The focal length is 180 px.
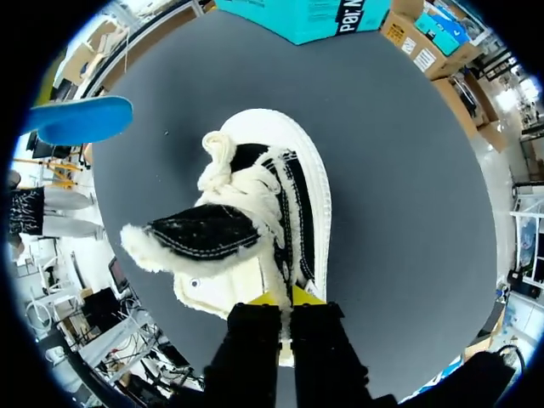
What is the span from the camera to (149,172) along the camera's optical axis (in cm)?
20.6

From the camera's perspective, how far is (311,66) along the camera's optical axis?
19.0 cm

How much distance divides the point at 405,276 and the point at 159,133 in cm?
41.4

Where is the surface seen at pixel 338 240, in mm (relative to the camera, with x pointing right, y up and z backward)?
(63, -27, -197)

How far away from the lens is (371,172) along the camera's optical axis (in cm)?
19.3

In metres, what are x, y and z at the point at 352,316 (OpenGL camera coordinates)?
(0.092, -0.133, -0.199)

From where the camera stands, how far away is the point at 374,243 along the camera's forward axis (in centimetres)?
19.5

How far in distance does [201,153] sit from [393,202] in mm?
251

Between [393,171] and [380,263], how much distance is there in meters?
0.117

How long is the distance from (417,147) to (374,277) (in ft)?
0.630

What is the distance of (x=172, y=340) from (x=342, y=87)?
0.492m

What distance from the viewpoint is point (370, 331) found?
198mm

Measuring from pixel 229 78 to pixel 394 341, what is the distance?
1.591 feet

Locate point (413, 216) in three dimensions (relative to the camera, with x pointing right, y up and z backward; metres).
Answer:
(0.172, 0.000, -0.191)

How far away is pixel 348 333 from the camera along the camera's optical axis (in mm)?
200

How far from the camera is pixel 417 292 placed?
193 mm

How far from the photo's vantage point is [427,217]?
0.190 m

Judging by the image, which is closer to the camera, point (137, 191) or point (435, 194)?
point (435, 194)

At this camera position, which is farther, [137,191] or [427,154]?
[137,191]

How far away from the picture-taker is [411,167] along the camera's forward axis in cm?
18.9
